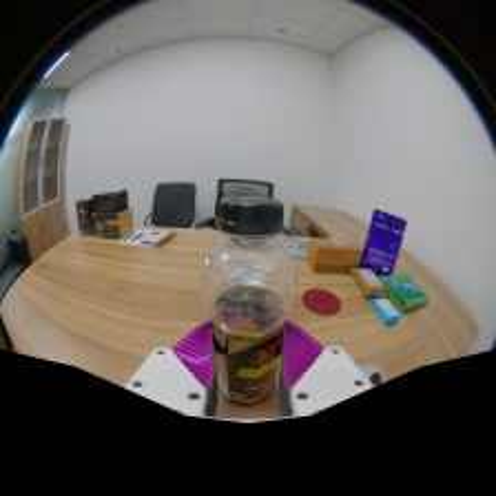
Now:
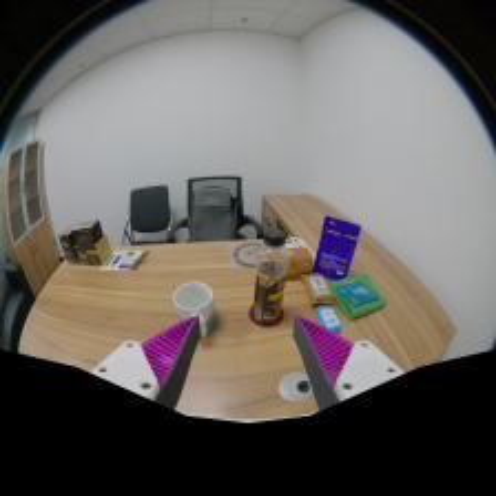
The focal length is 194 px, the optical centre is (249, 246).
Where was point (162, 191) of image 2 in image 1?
[190, 189]
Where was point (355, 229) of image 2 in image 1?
[401, 223]
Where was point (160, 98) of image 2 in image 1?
[196, 97]
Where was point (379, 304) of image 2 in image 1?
[424, 300]
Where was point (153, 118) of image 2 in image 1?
[188, 115]
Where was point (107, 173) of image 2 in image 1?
[133, 164]
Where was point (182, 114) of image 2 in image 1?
[217, 115]
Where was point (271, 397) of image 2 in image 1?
hidden
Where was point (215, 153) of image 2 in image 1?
[247, 159]
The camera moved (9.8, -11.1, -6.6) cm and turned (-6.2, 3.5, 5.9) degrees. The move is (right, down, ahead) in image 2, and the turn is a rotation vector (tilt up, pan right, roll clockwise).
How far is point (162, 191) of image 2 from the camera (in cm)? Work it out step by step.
In image 1: (190, 189)
Lens distortion: too large to triangulate
Estimated depth ≈ 147.5 cm
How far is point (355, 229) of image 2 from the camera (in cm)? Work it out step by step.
In image 1: (401, 223)
Lens distortion: too large to triangulate
Estimated depth ≈ 52.2 cm
